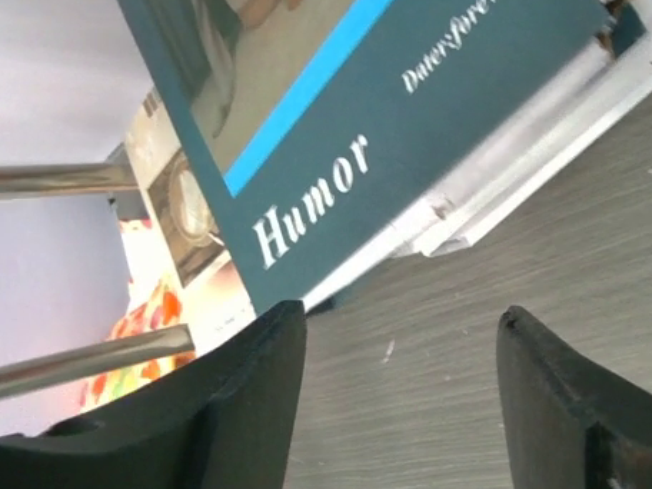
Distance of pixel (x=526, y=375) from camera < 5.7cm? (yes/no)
No.

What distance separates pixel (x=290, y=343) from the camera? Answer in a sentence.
The estimated depth of pixel (x=290, y=343) from the camera is 13.9cm.

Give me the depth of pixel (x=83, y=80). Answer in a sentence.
Relative to the camera, pixel (x=83, y=80) sits at a depth of 68.3cm.

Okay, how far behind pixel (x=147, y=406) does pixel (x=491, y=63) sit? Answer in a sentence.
The offset in depth of pixel (x=491, y=63) relative to pixel (x=147, y=406) is 7.4cm.

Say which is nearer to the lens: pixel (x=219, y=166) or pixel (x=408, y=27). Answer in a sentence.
For pixel (x=219, y=166) versus pixel (x=408, y=27), closer to the camera is pixel (x=408, y=27).

